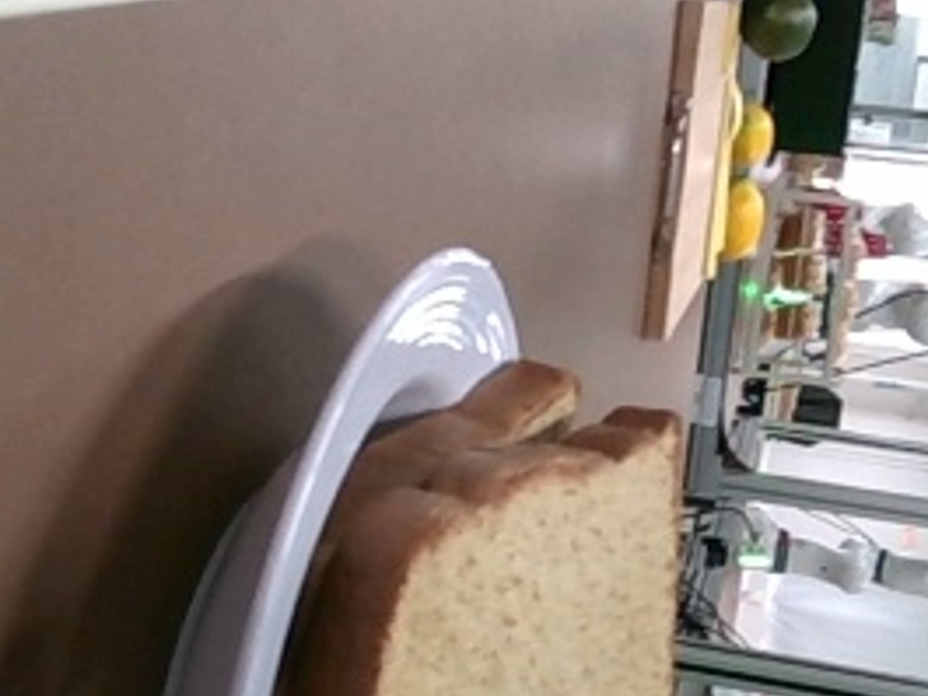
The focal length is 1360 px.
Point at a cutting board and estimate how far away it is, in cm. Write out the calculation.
Position in the image: (705, 43)
Edges: (677, 326), (716, 0)
Size in pixels = sqrt((716 - 677)**2 + (326 - 0)**2) = 328 px
Real size ~ 23.9 cm
Depth = focal length * real size / size in pixels = 1360 * 23.9 / 328 = 99.1 cm
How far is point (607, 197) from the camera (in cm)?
70.6
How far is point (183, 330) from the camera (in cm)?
24.3
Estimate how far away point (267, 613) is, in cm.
20.7
